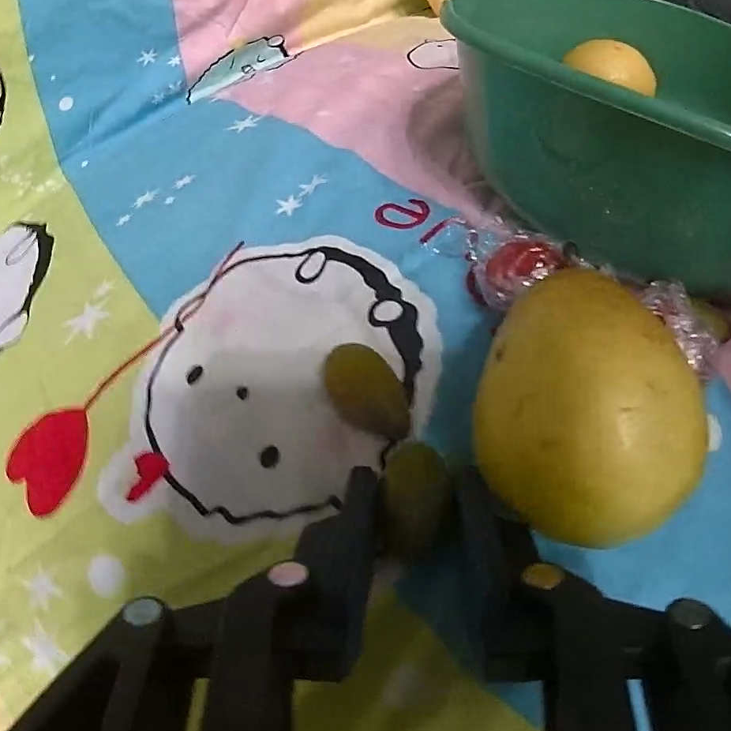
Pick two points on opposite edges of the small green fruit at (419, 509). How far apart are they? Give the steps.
Actual span ~ 2.8 cm
Endpoints: (411, 439), (424, 551)
Span in the image = sqrt((424 - 411)**2 + (551 - 439)**2) = 113 px
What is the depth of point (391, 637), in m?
0.100
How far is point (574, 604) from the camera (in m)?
0.070
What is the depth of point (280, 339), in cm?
15.3
